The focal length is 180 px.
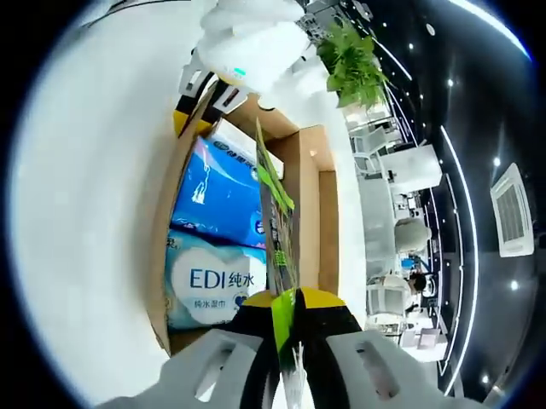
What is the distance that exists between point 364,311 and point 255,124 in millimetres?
907

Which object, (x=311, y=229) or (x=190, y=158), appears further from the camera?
(x=311, y=229)

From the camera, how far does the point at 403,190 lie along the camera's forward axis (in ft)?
13.225

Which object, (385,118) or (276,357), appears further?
(385,118)

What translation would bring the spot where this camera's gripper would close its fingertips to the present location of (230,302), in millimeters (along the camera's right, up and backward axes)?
(-64, -40, -31)

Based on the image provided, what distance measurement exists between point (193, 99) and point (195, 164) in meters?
0.077

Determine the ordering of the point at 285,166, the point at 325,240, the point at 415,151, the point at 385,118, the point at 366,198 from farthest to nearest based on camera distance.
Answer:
1. the point at 385,118
2. the point at 415,151
3. the point at 366,198
4. the point at 325,240
5. the point at 285,166

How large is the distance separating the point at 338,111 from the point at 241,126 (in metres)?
0.900

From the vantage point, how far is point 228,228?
182mm

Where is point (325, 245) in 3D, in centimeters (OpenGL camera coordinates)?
(8.7, -7.9, -35.8)

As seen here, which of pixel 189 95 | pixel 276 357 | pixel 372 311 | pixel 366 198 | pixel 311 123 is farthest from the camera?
pixel 372 311

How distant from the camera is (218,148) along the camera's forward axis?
0.651ft

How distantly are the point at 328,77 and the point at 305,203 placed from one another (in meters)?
0.470

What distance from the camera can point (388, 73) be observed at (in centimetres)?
354.4

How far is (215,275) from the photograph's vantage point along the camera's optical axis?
0.511 feet

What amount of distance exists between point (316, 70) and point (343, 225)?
0.564 metres

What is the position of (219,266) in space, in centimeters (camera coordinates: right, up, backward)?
(-6.2, -5.7, -16.2)

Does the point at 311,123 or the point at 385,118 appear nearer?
the point at 311,123

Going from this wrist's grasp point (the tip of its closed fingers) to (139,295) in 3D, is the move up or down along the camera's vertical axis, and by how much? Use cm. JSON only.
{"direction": "down", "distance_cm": 3.8}

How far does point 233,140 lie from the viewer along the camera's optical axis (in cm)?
20.1

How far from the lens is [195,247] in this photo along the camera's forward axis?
0.490 ft

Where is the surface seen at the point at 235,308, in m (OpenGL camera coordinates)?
(-0.050, -0.103, -0.161)

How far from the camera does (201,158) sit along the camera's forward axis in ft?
0.558

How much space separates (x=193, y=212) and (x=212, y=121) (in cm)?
11.6

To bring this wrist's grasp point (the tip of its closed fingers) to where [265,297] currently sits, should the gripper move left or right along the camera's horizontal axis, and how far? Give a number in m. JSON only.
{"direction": "left", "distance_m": 0.021}

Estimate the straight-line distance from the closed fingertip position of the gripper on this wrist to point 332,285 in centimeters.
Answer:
24.0

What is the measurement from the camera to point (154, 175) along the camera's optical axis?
0.559 feet
